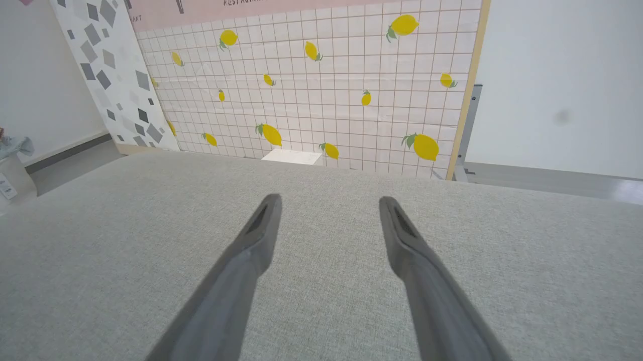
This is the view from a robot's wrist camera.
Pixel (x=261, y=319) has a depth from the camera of 19.1 cm.
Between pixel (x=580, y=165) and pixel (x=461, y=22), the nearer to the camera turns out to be pixel (x=461, y=22).
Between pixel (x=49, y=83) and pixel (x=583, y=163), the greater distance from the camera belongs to pixel (x=49, y=83).
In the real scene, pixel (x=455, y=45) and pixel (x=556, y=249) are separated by 61.9 cm, point to point.
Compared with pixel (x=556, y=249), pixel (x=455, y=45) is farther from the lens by 42.8 cm.
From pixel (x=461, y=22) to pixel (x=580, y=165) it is 68.1 cm.
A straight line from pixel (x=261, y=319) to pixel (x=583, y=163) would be 115.9 cm long.
